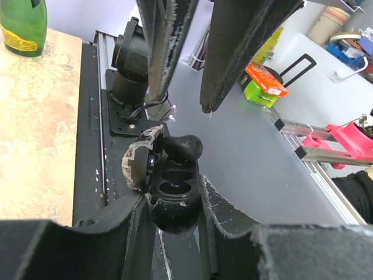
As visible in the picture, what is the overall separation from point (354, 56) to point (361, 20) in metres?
0.40

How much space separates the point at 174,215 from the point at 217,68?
7.9 cm

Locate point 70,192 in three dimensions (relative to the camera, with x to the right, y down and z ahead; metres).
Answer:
(-0.149, 0.064, 0.282)

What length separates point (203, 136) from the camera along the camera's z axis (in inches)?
19.21

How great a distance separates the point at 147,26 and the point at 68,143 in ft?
0.90

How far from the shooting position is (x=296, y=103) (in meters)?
2.43

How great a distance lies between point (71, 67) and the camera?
0.46 meters

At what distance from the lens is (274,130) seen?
68.3cm

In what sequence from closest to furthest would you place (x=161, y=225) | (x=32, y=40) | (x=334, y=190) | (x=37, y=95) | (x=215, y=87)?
(x=161, y=225) → (x=215, y=87) → (x=37, y=95) → (x=32, y=40) → (x=334, y=190)

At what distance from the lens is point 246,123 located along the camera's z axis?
2.044 ft

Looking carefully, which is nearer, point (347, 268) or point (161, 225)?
point (347, 268)

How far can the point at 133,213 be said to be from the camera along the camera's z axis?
0.08 metres

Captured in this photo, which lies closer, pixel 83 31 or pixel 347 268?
pixel 347 268

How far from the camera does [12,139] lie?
0.30 metres

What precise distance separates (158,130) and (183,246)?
0.21 m

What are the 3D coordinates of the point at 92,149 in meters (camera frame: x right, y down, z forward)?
(-0.150, 0.012, 0.348)

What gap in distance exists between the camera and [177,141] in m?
0.13

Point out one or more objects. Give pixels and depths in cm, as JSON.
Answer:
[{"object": "black charging case", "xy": [173, 201], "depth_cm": 9.6}]
